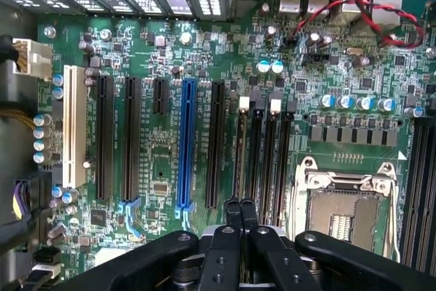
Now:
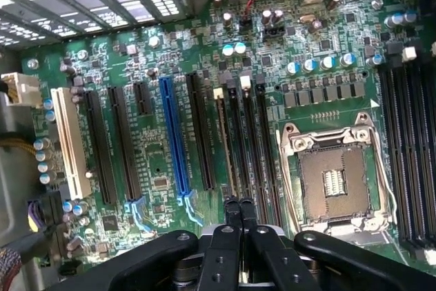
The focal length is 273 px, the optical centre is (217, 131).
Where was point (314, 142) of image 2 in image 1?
[331, 183]
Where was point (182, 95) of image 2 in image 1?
[203, 102]
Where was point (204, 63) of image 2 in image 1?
[234, 74]
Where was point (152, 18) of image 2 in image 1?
[190, 12]
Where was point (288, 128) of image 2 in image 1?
[306, 162]
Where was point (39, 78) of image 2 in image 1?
[53, 49]
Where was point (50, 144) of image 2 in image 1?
[51, 121]
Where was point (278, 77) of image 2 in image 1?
[309, 106]
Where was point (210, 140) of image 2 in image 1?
[222, 156]
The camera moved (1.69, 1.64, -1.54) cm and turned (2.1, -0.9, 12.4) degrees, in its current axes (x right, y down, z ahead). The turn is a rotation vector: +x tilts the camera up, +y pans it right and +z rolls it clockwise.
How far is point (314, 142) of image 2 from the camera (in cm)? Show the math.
In image 1: (331, 183)
Lens distortion: small
Corrected for the turn = (331, 183) rotated by (-2.1, 0.9, -12.4) degrees = (346, 167)
Disparity in x = 346 - 314 = 32 px
Pixels from centre = 346 - 217 = 129 px
Depth = (focal length * move right - pixels from centre * move ahead) / disparity = (273 * 1.69 - 129 * (-1.54)) / 32 = (461.37 - (-198.66)) / 32 = 660.03 / 32 = 20.6 cm
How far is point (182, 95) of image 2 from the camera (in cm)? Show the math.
In image 1: (203, 102)
Lens distortion: small
Corrected for the turn = (203, 102) rotated by (-2.1, 0.9, -12.4) degrees = (202, 115)
Disparity in x = 202 - 182 = 20 px
Pixels from centre = 202 - 217 = -15 px
Depth = (focal length * move right - pixels from centre * move ahead) / disparity = (273 * 1.69 - (-15) * (-1.54)) / 20 = (461.37 - 23.1) / 20 = 438.27 / 20 = 21.9 cm
